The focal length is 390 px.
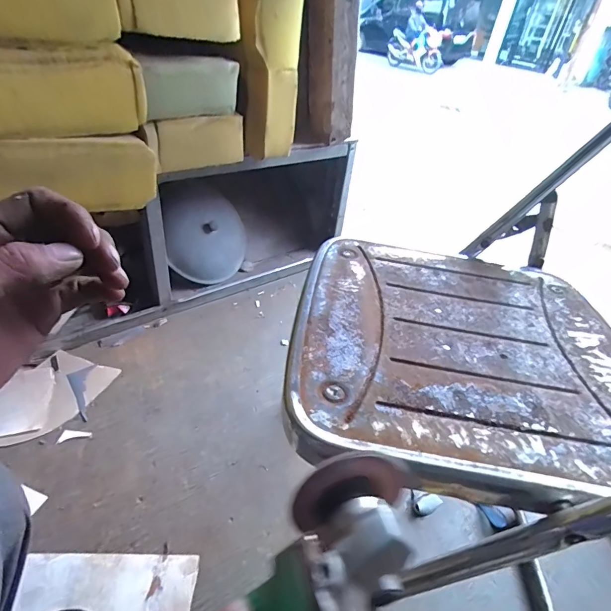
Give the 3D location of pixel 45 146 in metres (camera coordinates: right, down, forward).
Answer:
(-0.408, -0.249, 0.612)

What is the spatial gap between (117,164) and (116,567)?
0.647 meters

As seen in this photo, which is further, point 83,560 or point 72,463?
point 72,463

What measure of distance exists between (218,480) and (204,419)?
136mm

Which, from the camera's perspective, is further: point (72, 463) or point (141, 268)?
point (141, 268)

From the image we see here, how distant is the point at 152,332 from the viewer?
3.169 feet

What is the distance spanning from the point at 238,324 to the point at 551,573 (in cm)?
80.8

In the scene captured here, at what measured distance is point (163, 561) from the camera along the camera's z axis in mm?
586

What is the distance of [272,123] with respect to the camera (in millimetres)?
879

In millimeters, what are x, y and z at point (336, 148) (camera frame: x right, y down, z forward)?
(84, -431, 1068)

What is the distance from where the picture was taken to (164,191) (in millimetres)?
909

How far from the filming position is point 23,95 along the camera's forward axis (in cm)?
57.2

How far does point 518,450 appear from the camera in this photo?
31.8cm

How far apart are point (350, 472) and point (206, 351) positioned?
71.7cm

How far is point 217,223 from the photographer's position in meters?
1.055

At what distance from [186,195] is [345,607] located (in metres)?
0.905

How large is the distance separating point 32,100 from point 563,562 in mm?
1119

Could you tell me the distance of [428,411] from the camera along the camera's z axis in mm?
342

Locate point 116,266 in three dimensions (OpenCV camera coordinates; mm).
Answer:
(-115, -24, 238)

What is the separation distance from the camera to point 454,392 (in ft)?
1.191

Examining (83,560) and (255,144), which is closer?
(83,560)

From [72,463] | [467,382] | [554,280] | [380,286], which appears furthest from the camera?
[72,463]

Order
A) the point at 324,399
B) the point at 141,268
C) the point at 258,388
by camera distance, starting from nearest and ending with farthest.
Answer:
the point at 324,399 → the point at 258,388 → the point at 141,268
